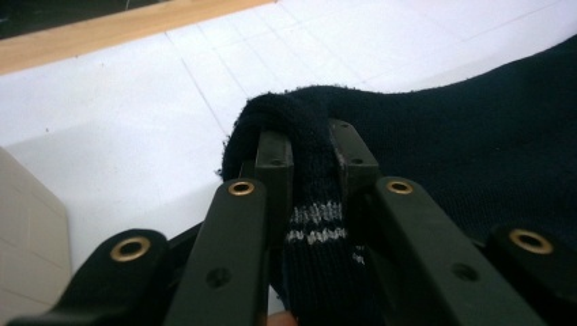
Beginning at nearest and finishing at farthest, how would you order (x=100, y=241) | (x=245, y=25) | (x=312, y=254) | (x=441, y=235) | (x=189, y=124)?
1. (x=441, y=235)
2. (x=312, y=254)
3. (x=100, y=241)
4. (x=189, y=124)
5. (x=245, y=25)

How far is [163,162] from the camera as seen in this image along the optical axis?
0.196 metres

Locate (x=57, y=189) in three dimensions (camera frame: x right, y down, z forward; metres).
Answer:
(-0.144, 0.016, 0.183)

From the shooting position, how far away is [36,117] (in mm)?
219

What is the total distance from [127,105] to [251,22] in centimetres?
14.8

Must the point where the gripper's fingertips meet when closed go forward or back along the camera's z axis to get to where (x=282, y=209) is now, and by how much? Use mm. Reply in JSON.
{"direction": "back", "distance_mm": 22}

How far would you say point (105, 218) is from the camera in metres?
0.172

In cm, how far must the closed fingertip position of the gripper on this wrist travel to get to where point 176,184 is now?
11.1

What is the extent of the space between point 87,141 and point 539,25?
1.402ft

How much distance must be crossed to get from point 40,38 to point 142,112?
0.636 ft

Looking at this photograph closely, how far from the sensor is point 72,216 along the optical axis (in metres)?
0.173

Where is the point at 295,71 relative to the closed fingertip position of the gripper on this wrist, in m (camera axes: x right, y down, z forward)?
(0.002, -0.074, 0.145)

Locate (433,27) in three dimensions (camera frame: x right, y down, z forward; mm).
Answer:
(145, -136, 295)

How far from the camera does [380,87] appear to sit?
0.241m

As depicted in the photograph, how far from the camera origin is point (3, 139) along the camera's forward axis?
20.6 cm

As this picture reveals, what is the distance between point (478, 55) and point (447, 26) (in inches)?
1.96

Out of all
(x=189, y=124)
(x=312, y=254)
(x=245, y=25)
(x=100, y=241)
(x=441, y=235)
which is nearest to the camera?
(x=441, y=235)

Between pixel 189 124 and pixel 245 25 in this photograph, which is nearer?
pixel 189 124

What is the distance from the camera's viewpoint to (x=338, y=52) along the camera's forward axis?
26.8cm

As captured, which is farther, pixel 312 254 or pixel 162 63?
pixel 162 63

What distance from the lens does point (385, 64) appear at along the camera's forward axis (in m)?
0.258

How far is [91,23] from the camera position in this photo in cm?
32.4

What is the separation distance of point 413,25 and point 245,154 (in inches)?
10.53

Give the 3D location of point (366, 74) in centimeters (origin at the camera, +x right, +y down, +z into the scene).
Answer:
(6.6, -7.6, 25.1)

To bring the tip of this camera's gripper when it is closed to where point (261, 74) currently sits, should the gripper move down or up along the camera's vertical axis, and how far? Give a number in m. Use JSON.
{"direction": "up", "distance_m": 0.071}

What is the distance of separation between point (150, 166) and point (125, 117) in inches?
2.11

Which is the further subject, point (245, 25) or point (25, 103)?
point (245, 25)
